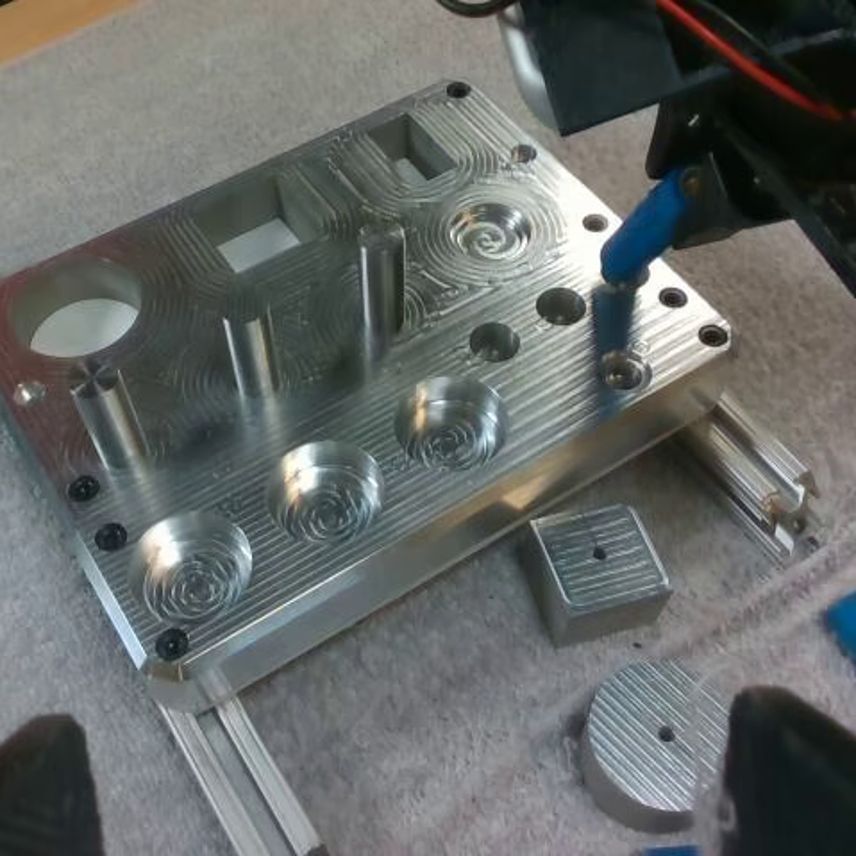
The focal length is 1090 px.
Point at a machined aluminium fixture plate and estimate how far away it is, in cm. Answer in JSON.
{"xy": [354, 377], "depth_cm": 39.7}
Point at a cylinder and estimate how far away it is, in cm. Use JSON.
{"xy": [104, 408], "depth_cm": 35.0}
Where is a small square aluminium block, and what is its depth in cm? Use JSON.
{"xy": [601, 583], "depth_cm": 38.1}
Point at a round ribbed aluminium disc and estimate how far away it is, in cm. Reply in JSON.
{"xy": [656, 722], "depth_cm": 35.4}
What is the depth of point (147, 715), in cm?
39.0
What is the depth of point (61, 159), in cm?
54.7
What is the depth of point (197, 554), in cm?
36.2
